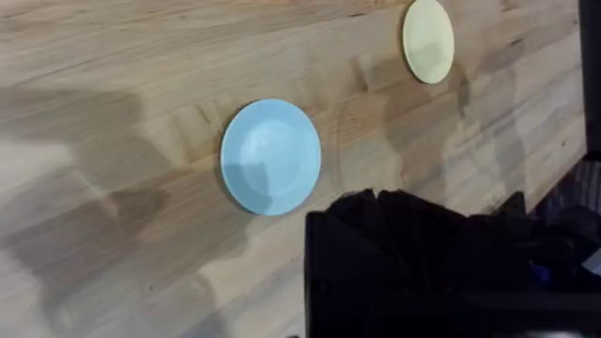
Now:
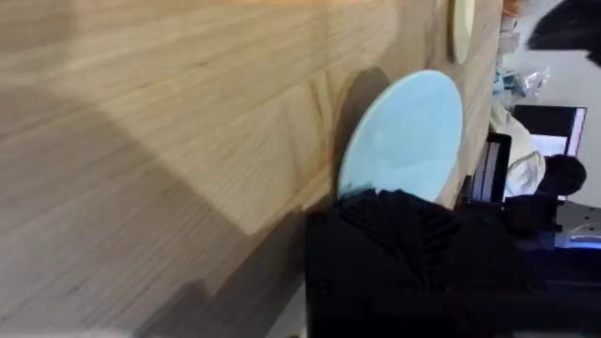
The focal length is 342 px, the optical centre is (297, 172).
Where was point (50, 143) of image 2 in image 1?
[53, 127]
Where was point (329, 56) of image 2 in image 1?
[213, 91]
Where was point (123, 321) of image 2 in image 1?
[79, 193]
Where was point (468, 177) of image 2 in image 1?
[518, 193]
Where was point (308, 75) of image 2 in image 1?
[193, 102]
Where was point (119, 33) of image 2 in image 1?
[78, 93]
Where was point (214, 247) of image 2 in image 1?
[127, 177]
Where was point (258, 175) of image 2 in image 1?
[156, 148]
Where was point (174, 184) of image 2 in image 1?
[103, 146]
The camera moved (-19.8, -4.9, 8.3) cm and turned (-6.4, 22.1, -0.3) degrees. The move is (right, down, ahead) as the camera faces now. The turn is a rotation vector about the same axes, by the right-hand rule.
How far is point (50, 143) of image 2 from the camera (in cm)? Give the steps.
Match in image 1: (53, 127)
Lens distortion: small
Without the rotation = (53, 127) rotated by (6.4, -22.1, 0.3) degrees = (-256, 49)
Disparity in x = -256 − 50 = -306 px
Pixels from centre = -256 − 297 = -553 px
Depth = (focal length × move right − pixels from centre × move ahead) ÷ disparity = (342 × (-19.8) − (-553) × 8.3) ÷ (-306) = (-6771.6 − (-4589.9)) ÷ (-306) = -2181.7 ÷ (-306) = 7.1 cm
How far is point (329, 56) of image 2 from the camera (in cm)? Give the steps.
Match in image 1: (213, 91)
Lens distortion: small
Without the rotation = (213, 91) rotated by (6.4, -22.1, 0.3) degrees = (43, 27)
Disparity in x = 43 − 329 = -286 px
Pixels from centre = 43 − 297 = -254 px
Depth = (focal length × move right − pixels from centre × move ahead) ÷ disparity = (342 × (-19.8) − (-254) × 8.3) ÷ (-286) = (-6771.6 − (-2108.2)) ÷ (-286) = -4663.4 ÷ (-286) = 16.3 cm
